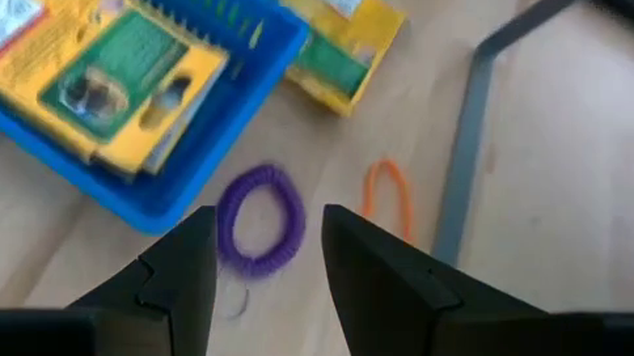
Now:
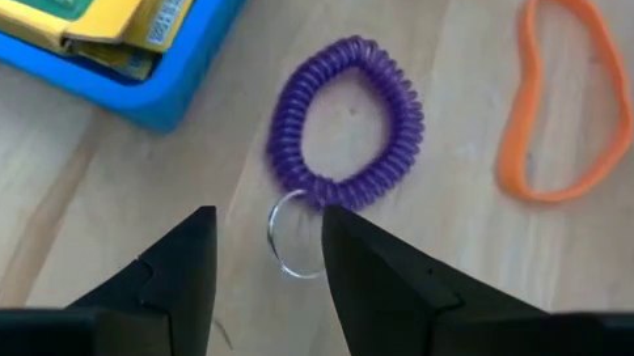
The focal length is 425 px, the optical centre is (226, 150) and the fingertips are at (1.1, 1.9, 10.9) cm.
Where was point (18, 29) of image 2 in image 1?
[62, 140]
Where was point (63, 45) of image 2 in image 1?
[91, 160]
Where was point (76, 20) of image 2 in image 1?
[104, 146]
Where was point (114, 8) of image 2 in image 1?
[133, 146]
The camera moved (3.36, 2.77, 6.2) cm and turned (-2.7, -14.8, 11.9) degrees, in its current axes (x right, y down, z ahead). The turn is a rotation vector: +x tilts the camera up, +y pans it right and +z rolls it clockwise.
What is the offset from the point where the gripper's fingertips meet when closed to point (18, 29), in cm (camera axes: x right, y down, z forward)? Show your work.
In image 1: (62, 140)
Lens distortion: small
Without the rotation = (62, 140) rotated by (2.7, 14.8, -11.9) degrees = (178, 142)
Shift in x = 178 - 18 = 160 px
Pixels from centre = 178 - 226 = -48 px
Depth = (focal length * move right - pixels from centre * move ahead) / shift = (425 * 3.36 - (-48) * 6.2) / 160 = (1428 - (-297.6)) / 160 = 1725.6 / 160 = 10.8 cm
Right of the camera = (x - centre x) * depth / focal length = (18 - 226) * 10.8 / 425 = -5.3 cm
Down from the camera = (y - centre y) * depth / focal length = (29 - 150) * 10.8 / 425 = -3.1 cm
From the fingertips = (right, down, depth) - fingertips = (-5.3, -3.1, 10.8) - (1.1, 1.9, 10.9) = (-6.4, -5.0, -0.1) cm
Between the fingers? no
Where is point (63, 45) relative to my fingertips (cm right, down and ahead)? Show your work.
In image 1: (91, 160)
Lens distortion: small
Without the rotation = (91, 160) rotated by (2.7, 14.8, -11.9) degrees = (207, 155)
Shift in x = 207 - 63 = 144 px
Pixels from centre = 207 - 226 = -19 px
Depth = (focal length * move right - pixels from centre * move ahead) / shift = (425 * 3.36 - (-19) * 6.2) / 144 = (1428 - (-117.8)) / 144 = 1545.8 / 144 = 10.7 cm
Right of the camera = (x - centre x) * depth / focal length = (63 - 226) * 10.7 / 425 = -4.1 cm
Down from the camera = (y - centre y) * depth / focal length = (45 - 150) * 10.7 / 425 = -2.6 cm
From the fingertips = (right, down, depth) - fingertips = (-4.1, -2.6, 10.7) - (1.1, 1.9, 10.9) = (-5.2, -4.5, -0.2) cm
Between the fingers? no
